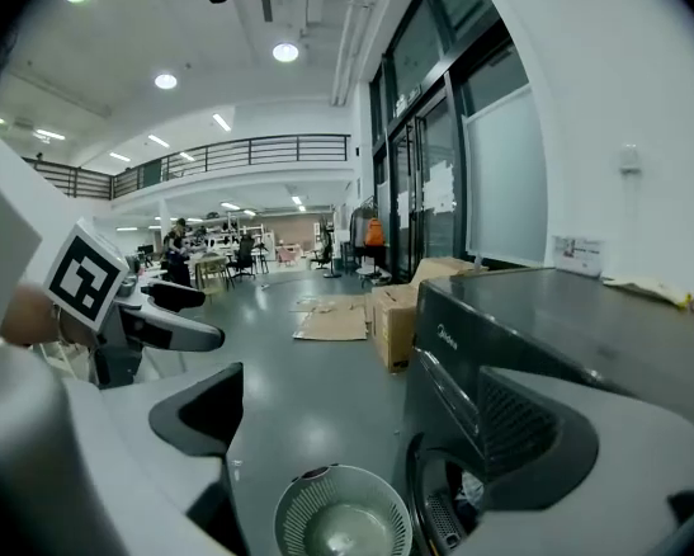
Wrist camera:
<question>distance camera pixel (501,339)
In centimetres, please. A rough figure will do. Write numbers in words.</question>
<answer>Thirteen centimetres.</answer>
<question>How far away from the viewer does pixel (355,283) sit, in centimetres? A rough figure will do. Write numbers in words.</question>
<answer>Three hundred forty-four centimetres.</answer>
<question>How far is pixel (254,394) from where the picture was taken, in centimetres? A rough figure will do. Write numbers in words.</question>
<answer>One hundred two centimetres.</answer>
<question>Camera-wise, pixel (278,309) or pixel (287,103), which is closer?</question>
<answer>Pixel (278,309).</answer>
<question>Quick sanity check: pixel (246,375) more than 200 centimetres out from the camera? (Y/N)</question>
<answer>N.</answer>
